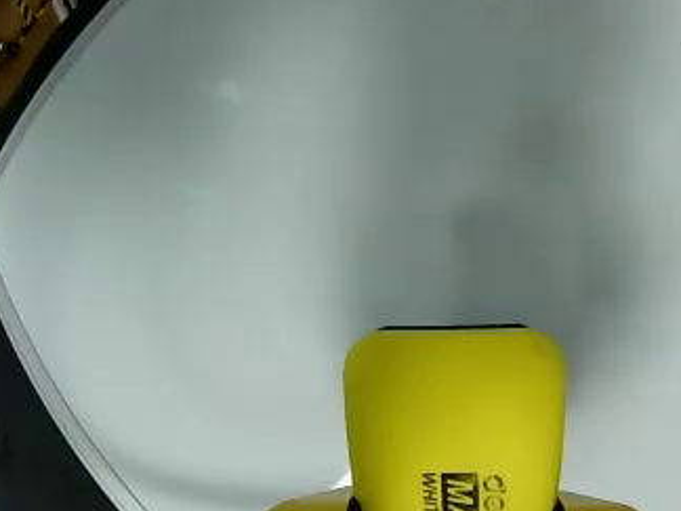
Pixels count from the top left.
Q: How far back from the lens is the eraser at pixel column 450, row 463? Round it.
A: Looks like 8 centimetres.
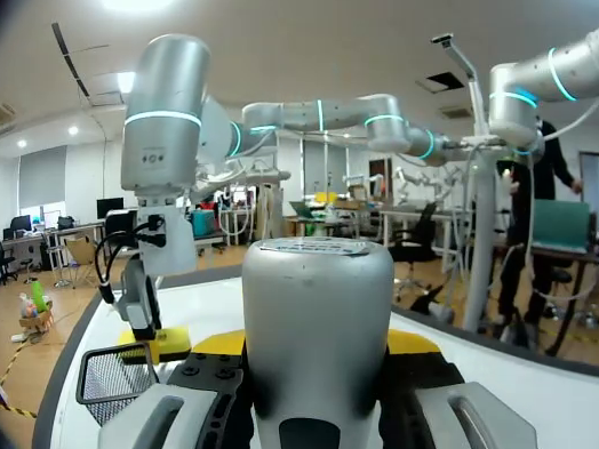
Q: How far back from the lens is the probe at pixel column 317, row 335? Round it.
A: Looks like 7 centimetres.
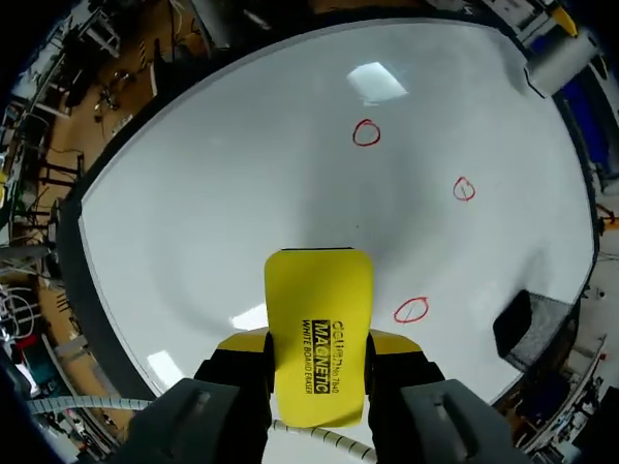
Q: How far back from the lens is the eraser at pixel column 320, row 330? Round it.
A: Looks like 8 centimetres.
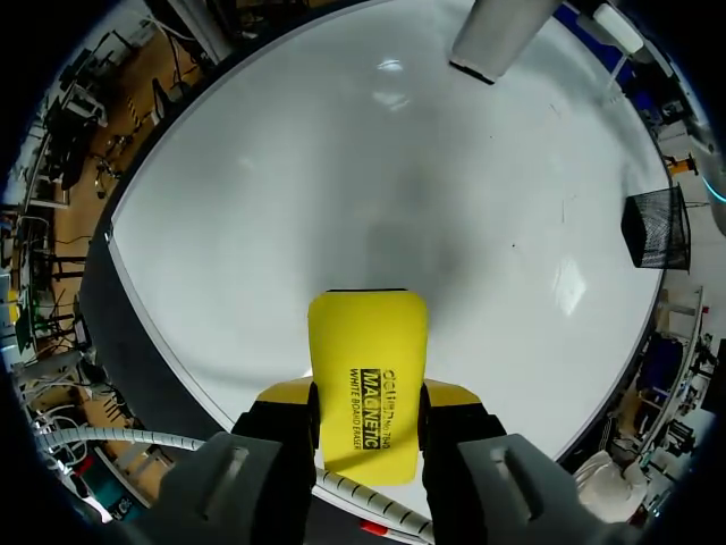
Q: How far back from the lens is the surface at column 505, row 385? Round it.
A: Looks like 16 centimetres.
